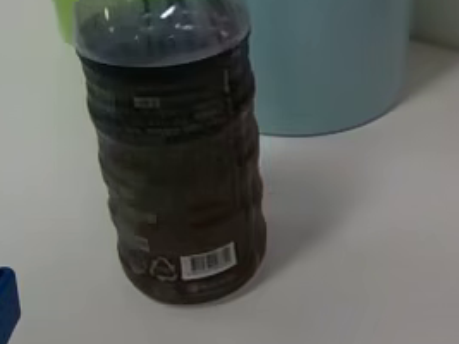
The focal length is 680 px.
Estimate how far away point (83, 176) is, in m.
0.385
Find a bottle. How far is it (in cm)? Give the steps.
Position in the image: (164, 52)
Edge pixels: (87, 86), (251, 72)
Span in pixels = √((251 - 87)² + (86 - 72)²) = 165 px
Real span ≈ 6.3 cm
Depth = focal length · real span / span in pixels = 680 · 6.3 / 165 = 26.0 cm
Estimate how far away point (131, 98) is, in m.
0.244
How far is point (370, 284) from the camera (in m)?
0.301
